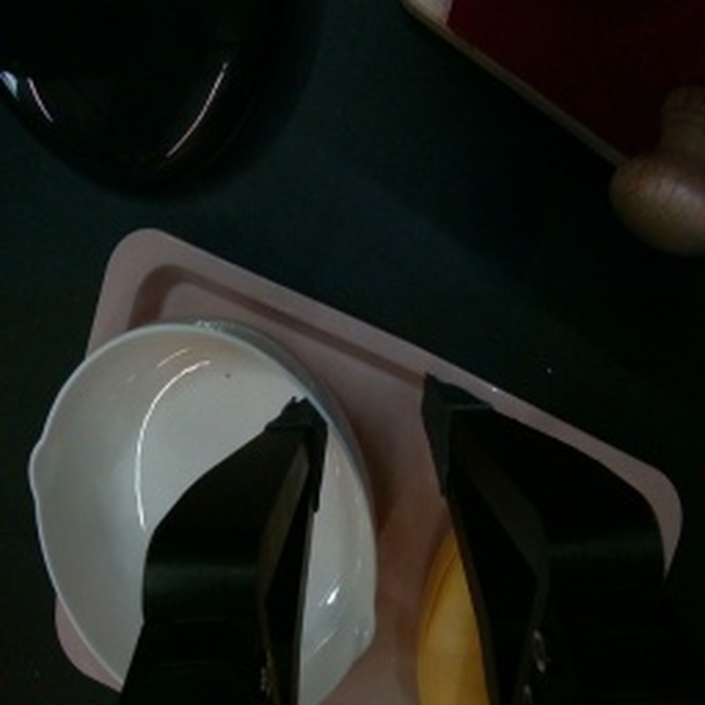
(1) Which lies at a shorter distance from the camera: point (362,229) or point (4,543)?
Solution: Point (362,229)
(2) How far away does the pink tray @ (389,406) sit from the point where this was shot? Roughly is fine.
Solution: About 7 in
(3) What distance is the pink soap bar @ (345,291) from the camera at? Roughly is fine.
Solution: I can't answer that: there isn't a pink soap bar in the photo.
